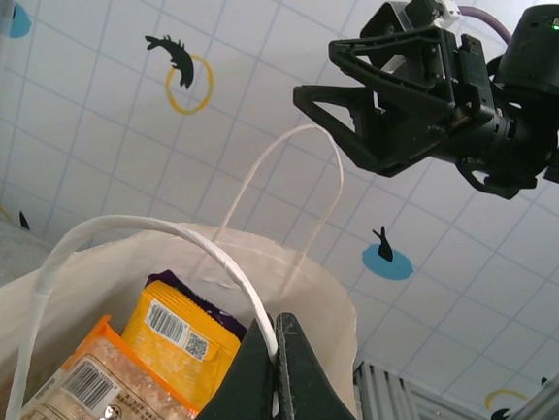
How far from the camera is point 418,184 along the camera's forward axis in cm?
54.5

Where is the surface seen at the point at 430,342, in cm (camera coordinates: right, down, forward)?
(25.1, 22.0, 63.9)

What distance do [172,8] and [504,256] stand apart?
1.929 feet

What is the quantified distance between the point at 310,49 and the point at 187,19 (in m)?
0.166

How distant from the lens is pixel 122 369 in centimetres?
18.8

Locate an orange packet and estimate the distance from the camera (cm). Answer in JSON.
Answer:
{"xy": [87, 385], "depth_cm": 18.0}

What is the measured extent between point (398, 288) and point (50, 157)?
57.9cm

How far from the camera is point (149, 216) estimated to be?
1.952ft

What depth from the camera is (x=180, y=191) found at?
0.577 m

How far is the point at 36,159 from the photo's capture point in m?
0.578

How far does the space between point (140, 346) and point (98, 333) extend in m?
0.024

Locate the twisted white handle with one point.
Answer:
[135, 221]

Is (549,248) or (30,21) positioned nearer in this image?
(30,21)

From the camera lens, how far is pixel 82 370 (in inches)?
7.22

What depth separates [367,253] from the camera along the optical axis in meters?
0.588

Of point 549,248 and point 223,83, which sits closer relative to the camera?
point 223,83

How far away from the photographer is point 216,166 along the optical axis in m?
0.559

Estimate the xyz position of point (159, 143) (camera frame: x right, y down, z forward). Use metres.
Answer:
(-0.176, -0.098, 0.553)
